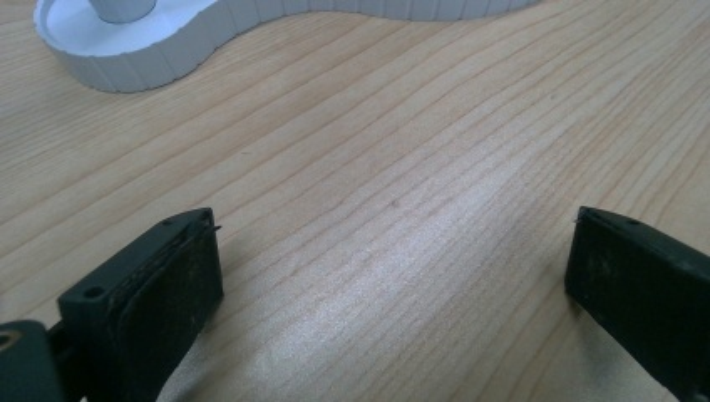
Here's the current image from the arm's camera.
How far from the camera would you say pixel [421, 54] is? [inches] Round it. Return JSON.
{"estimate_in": 5}
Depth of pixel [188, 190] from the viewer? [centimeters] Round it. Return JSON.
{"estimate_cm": 11}
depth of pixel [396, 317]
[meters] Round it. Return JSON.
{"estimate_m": 0.09}
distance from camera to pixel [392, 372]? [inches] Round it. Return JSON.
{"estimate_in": 3}
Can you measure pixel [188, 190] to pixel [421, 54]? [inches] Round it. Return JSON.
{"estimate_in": 4}
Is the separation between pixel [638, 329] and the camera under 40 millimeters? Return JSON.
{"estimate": false}
